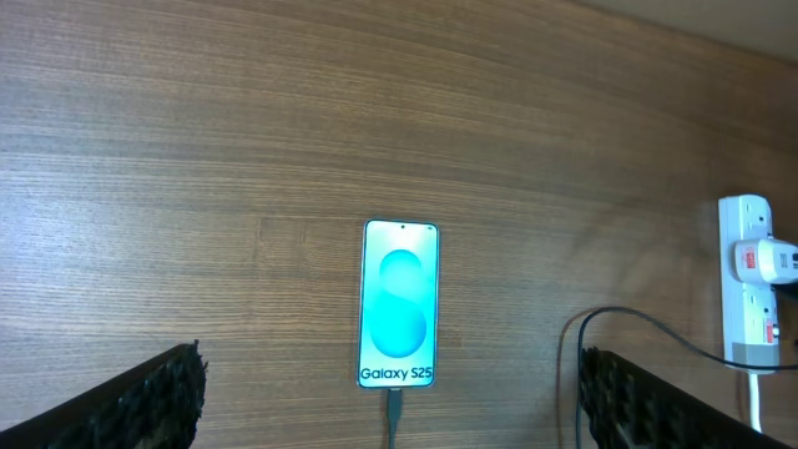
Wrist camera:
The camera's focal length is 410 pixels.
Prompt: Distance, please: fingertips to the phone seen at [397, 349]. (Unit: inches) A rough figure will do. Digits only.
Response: 11

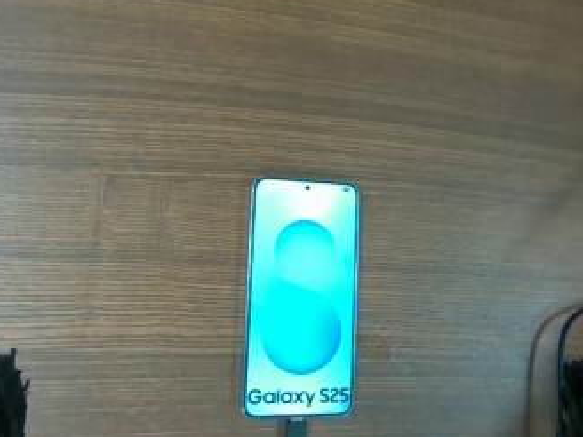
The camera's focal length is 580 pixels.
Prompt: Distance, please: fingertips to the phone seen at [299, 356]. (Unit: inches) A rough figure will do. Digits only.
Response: 11

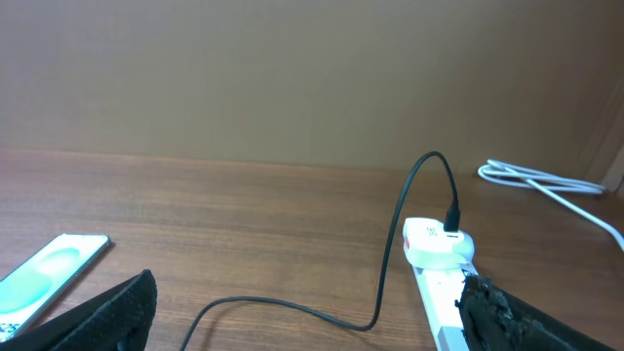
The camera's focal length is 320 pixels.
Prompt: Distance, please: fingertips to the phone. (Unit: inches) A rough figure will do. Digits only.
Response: 15

